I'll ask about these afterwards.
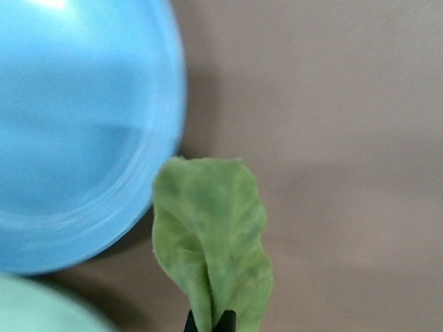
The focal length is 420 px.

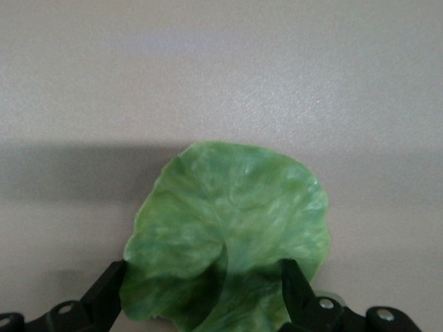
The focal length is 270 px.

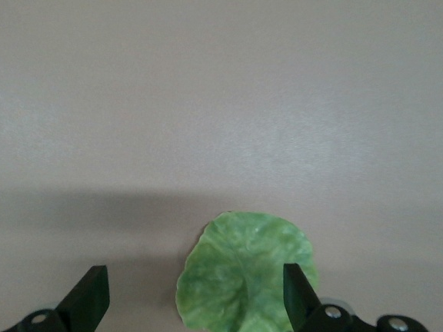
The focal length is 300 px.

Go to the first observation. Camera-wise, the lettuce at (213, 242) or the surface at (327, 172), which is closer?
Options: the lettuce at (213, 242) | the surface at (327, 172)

the lettuce at (213, 242)

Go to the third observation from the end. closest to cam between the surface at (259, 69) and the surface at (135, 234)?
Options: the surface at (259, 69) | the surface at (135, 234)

the surface at (259, 69)

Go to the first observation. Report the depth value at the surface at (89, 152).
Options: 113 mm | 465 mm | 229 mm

229 mm

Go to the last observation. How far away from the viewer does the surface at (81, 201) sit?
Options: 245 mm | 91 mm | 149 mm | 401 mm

245 mm

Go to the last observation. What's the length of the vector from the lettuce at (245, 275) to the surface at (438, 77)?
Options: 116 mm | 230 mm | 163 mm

230 mm

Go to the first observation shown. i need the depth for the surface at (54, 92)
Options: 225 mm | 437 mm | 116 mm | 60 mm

225 mm

